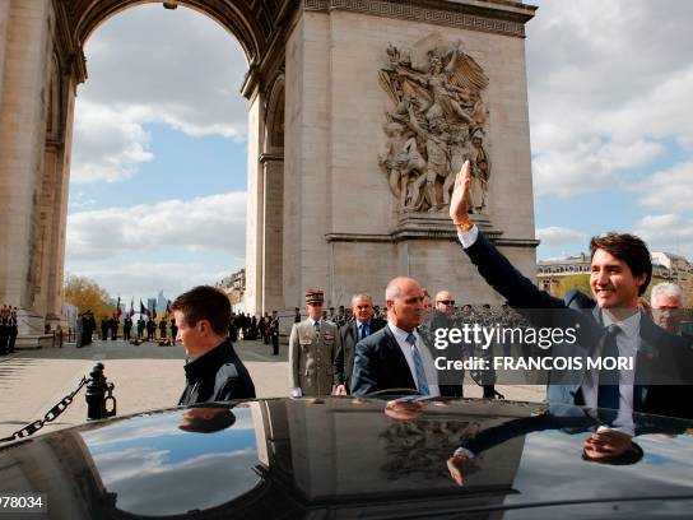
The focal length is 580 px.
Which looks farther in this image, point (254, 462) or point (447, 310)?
point (447, 310)

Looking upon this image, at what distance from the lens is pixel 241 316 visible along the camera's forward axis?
2518 cm

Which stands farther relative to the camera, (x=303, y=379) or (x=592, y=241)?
(x=303, y=379)

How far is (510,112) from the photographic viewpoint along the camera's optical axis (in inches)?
746

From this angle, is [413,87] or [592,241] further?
[413,87]

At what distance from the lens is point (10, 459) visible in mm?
1288

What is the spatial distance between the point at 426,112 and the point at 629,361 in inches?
639

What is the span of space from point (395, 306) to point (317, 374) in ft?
8.99

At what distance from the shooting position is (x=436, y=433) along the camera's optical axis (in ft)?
4.40

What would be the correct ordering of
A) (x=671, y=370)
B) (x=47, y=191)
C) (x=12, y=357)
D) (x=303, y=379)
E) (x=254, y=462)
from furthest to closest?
(x=47, y=191), (x=12, y=357), (x=303, y=379), (x=671, y=370), (x=254, y=462)

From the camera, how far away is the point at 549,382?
2.48m

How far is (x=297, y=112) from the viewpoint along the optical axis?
18163mm

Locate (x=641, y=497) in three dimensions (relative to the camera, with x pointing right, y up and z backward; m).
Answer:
(0.49, -0.39, -0.96)

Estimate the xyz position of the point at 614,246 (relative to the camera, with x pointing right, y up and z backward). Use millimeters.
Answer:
(1086, 54, -2349)

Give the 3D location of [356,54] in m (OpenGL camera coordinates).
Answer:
(0.29, 6.29, -17.75)

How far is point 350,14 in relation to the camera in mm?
17858

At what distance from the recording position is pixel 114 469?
1197mm

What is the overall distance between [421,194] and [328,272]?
142 inches

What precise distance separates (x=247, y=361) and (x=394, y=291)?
1158 cm

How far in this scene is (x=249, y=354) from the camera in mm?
16794

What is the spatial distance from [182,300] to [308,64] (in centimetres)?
1630

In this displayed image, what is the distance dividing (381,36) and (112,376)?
42.2 feet

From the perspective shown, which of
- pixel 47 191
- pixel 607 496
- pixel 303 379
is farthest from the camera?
pixel 47 191
